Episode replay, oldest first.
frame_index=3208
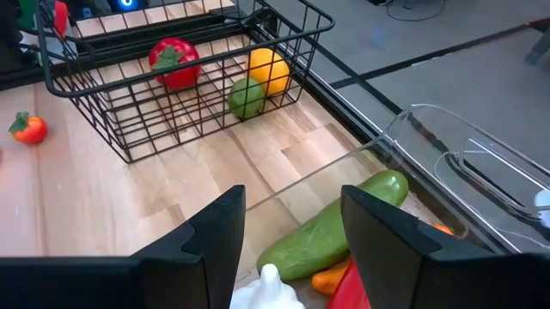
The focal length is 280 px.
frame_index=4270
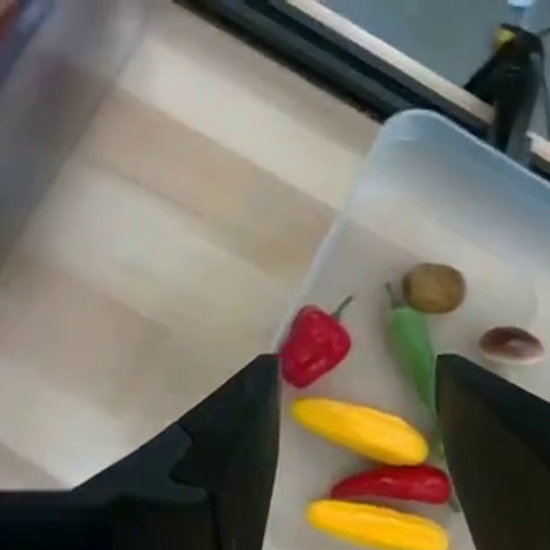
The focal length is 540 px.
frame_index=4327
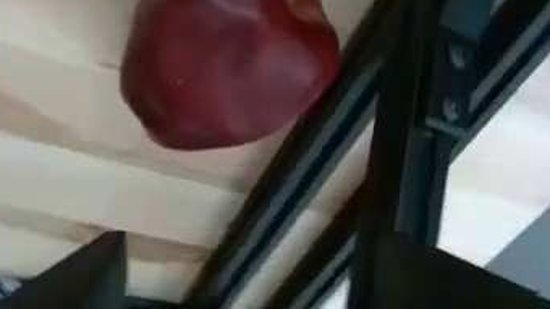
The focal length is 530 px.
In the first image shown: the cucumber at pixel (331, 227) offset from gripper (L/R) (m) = right: 0.037
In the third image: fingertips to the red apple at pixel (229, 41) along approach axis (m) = 0.064
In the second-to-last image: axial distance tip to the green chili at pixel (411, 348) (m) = 0.125
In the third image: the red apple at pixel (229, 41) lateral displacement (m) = left: 0.007
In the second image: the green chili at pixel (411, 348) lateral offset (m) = right: 0.031
